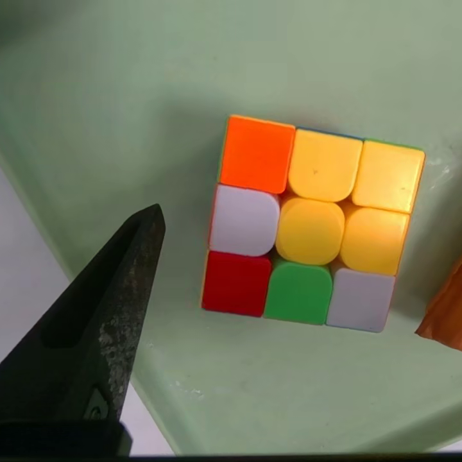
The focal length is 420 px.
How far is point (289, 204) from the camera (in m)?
0.12
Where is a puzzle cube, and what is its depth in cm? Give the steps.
Pixel: (312, 224)
Edges: (213, 211), (403, 244)
Size in the image = √((403 - 213)² + (244 - 211)²) = 193 px
True size ≈ 5.5 cm
Distance from the camera = focal length × true size / size in the image = 420 × 5.5 / 193 = 12.0 cm
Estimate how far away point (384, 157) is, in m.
0.11
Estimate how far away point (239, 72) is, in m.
0.16
